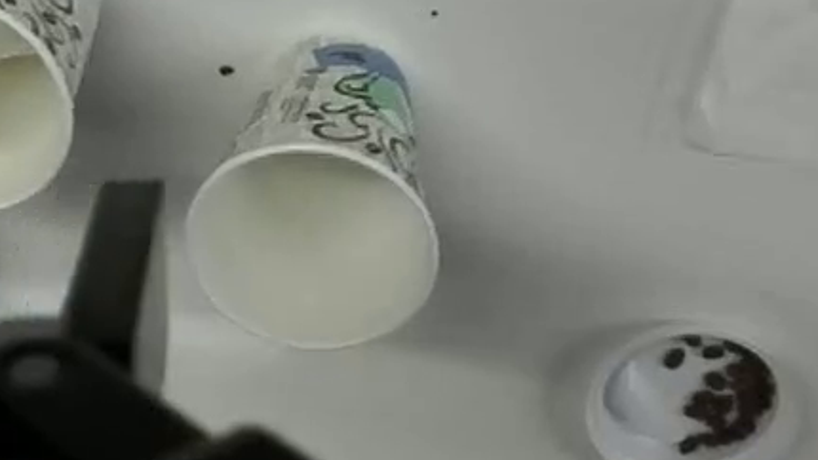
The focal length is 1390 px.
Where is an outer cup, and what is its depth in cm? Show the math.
Location: (311, 221)
Edges: (279, 75), (332, 347)
Span in pixels = √((332 - 279)² + (347 - 75)²) = 277 px
Physical span ≈ 10.5 cm
Depth = focal length × physical span / span in pixels = 1390 × 10.5 / 277 = 52.7 cm
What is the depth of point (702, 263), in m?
0.608
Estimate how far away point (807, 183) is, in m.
0.580
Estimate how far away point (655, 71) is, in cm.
56.5
